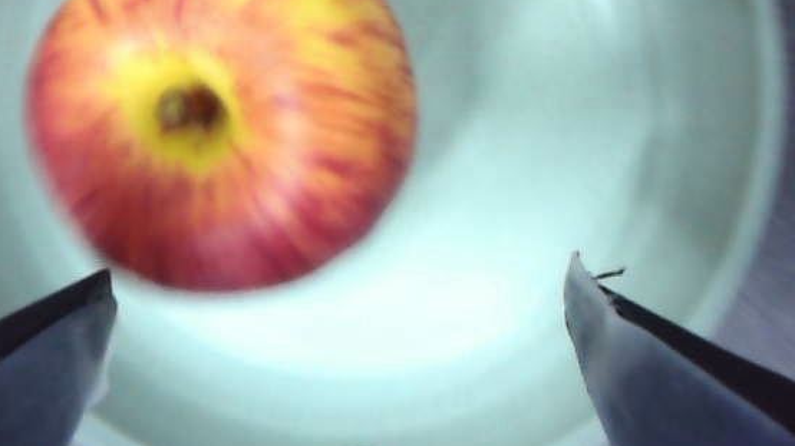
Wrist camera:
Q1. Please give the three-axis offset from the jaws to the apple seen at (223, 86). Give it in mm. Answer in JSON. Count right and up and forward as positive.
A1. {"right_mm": -19, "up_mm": 48, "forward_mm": -18}

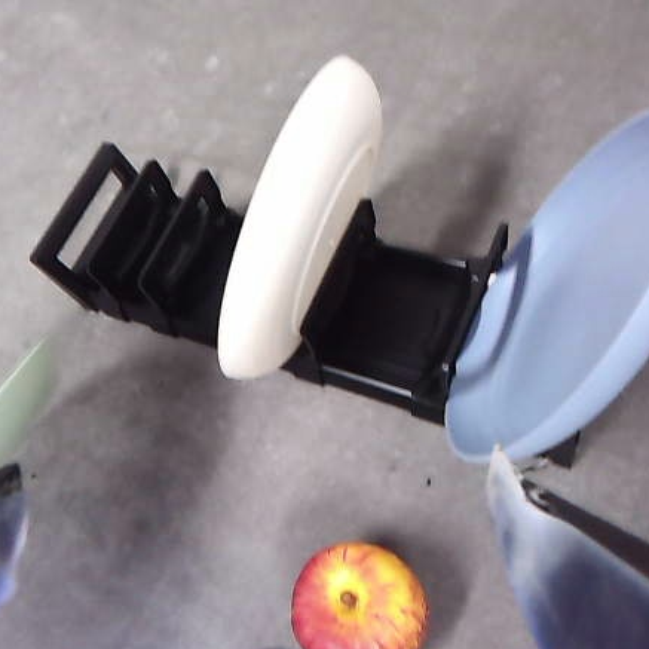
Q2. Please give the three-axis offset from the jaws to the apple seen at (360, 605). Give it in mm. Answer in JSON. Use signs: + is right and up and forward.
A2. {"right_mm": 50, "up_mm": -174, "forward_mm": 161}

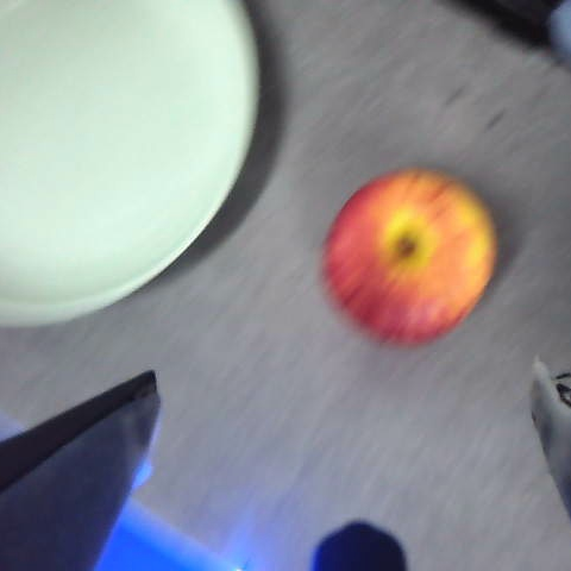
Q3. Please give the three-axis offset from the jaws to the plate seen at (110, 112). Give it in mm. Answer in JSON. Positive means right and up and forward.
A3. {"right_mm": -126, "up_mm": 54, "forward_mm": 183}

